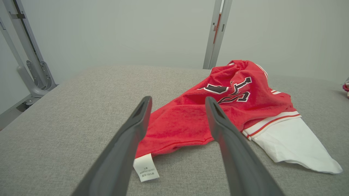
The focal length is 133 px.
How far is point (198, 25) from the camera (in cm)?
68.8
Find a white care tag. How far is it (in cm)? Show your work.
Position in the image: (145, 167)
Endpoints: (140, 157), (149, 180)
Apparent size = √((149 − 140)² + (180 − 157)²) = 25 px
Real size ≈ 3.3 cm
Depth = focal length × real size ÷ apparent size = 133 × 3.3 ÷ 25 = 17.6 cm
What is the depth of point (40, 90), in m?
0.78
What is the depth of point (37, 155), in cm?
18.8
